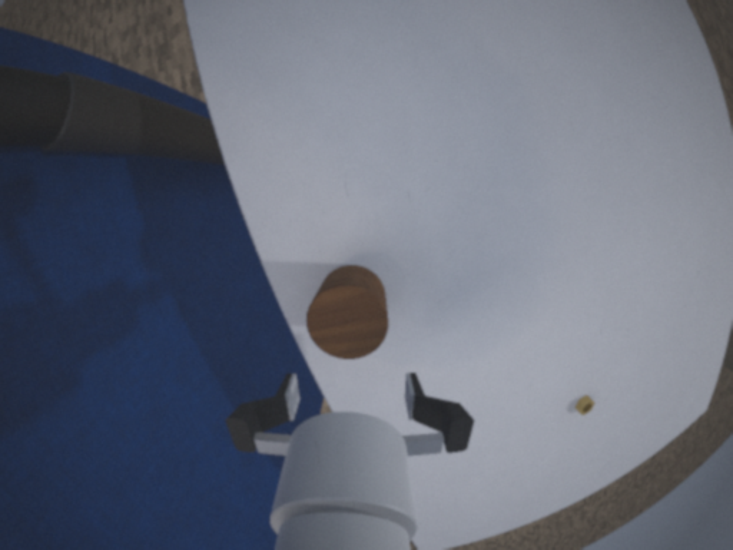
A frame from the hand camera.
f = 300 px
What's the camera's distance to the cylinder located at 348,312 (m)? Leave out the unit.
0.176

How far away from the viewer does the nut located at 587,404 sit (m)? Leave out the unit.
0.250

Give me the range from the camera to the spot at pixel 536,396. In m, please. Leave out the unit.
0.249

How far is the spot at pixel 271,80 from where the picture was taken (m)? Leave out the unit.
0.184

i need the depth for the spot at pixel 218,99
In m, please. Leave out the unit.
0.187

